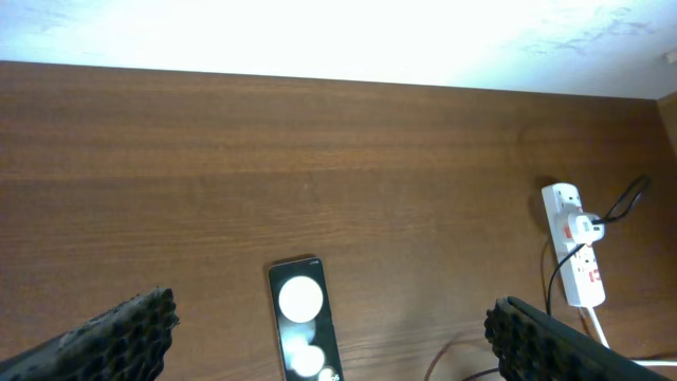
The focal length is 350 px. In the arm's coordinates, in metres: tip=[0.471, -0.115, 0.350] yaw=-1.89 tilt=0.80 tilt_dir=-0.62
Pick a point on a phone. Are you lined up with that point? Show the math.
Phone: at (309, 348)
Going straight down, the gripper lands at: (252, 299)
Offset right in the image ≈ 0.073 m
Offset up in the image ≈ -0.058 m
Image right, in the arm's axes = (cos(yaw), sin(yaw)) = (cos(-1.89), sin(-1.89)) = (-0.314, -0.949)
Image up, in the arm's axes = (-sin(yaw), cos(yaw)) = (0.949, -0.314)
Move = offset right * image right + offset up * image up = 0.073 * (-0.314, -0.949) + (-0.058) * (0.949, -0.314) = (-0.078, -0.051) m
New position = tip + move = (0.471, -0.115) + (-0.078, -0.051) = (0.393, -0.166) m
Distance to move = sqrt((-0.078)^2 + (-0.051)^2) = 0.093 m
Lined up (within 0.02 m)? 0.093 >= 0.02, so no
